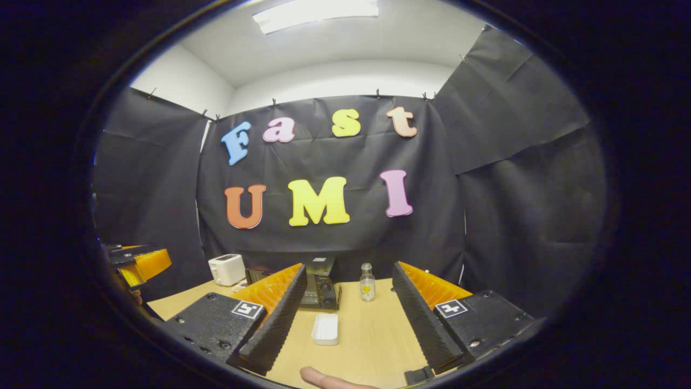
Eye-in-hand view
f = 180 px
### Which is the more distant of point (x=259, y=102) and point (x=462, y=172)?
It would be point (x=259, y=102).

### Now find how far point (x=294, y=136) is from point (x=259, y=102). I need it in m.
Roughly 0.979 metres.

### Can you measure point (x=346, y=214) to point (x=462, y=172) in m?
roughly 0.768 metres

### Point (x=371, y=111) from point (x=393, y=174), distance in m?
They're about 0.546 metres apart.

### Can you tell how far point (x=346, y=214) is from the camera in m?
That's 0.972 metres.

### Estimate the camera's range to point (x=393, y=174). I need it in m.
Close to 0.994 metres.

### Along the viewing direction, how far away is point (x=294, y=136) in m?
Roughly 1.036 metres.

